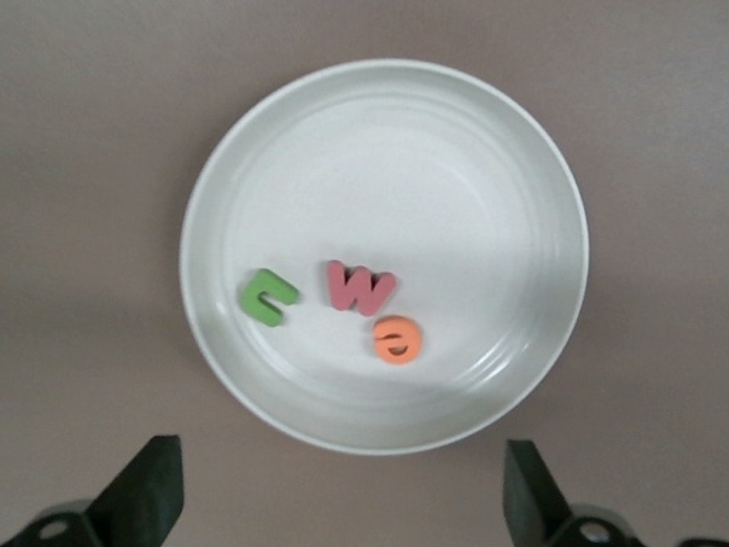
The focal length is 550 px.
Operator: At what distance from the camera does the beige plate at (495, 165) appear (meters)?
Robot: 0.267 meters
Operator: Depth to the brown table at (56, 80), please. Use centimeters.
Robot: 26.0 centimeters
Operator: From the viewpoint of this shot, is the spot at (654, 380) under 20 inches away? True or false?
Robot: true
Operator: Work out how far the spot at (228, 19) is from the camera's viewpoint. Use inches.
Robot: 10.0 inches
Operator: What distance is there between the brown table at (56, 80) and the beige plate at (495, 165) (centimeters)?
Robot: 21.4 centimeters
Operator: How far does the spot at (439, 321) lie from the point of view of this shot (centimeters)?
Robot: 29.4 centimeters
